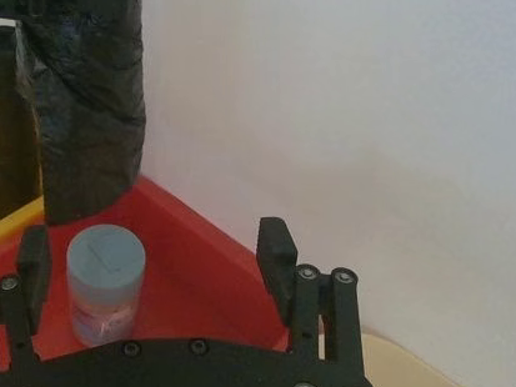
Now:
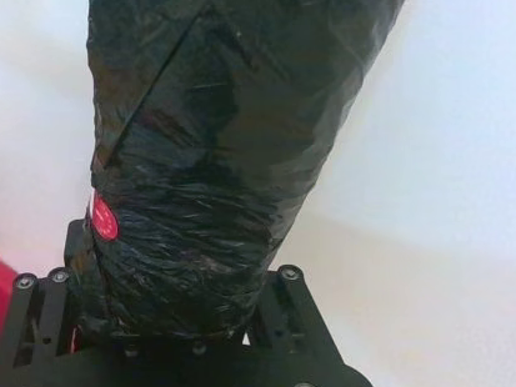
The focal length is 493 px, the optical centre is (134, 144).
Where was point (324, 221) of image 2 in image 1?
[473, 76]
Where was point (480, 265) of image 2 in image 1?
out of view
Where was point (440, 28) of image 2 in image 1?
out of view
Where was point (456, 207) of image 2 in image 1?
out of view
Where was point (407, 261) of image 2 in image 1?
out of view
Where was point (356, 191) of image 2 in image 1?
[507, 41]
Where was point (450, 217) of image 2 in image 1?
out of view
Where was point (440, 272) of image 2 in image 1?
out of view
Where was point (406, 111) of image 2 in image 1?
out of view
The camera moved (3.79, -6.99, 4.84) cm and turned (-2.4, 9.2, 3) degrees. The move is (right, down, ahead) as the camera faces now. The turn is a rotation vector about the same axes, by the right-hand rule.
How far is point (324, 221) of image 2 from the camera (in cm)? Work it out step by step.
In image 1: (473, 76)
Lens distortion: small
Corrected for the turn = (473, 76) rotated by (2.4, -9.2, -3) degrees = (365, 47)
Disparity in y = 47 - 221 = -174 px
Pixels from centre = 47 - 144 = -97 px
Depth = (focal length · move down - pixels from centre · move ahead) / disparity = (493 · (-6.99) - (-97) · 4.84) / (-174) = (-3446.07 - (-469.48)) / (-174) = -2976.59 / (-174) = 17.1 cm
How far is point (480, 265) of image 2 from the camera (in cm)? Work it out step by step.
In image 1: out of view, so can't triangulate
Depth ≈ 14.3 cm
